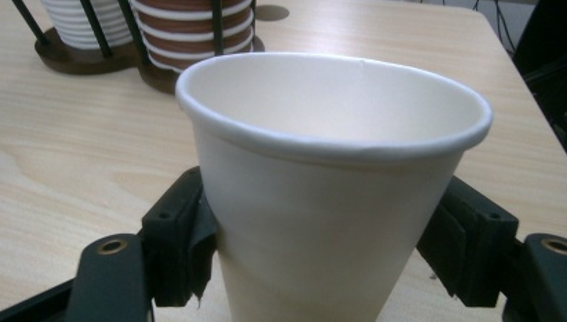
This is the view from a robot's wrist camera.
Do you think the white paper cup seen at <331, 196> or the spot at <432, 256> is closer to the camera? The white paper cup seen at <331, 196>
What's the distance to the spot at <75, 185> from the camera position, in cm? 17 cm
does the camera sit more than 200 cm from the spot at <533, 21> No
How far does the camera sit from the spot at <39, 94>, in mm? 233 mm
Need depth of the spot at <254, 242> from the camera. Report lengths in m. 0.06 m
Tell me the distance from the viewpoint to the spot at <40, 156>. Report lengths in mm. 187 mm
